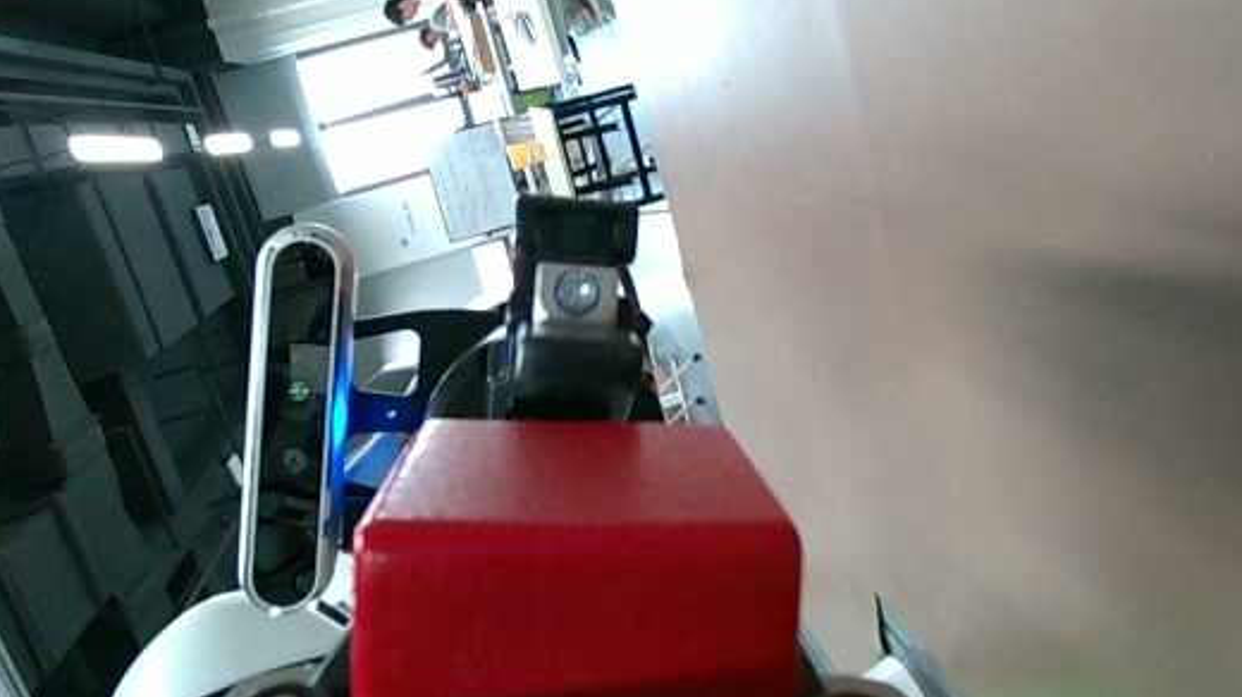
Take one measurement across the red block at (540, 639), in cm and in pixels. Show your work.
True size: about 4.9 cm
Edges: (354, 639), (796, 639)
Apparent size = 796 - 354 = 442 px
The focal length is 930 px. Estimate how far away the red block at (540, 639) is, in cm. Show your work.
Depth = focal length * true size / apparent size = 930 * 4.9 / 442 = 10.3 cm
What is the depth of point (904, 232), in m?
0.622
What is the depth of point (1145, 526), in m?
0.446
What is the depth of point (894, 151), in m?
0.598
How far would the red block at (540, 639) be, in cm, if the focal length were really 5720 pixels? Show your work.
Depth = focal length * true size / apparent size = 5720 * 4.9 / 442 = 63.4 cm
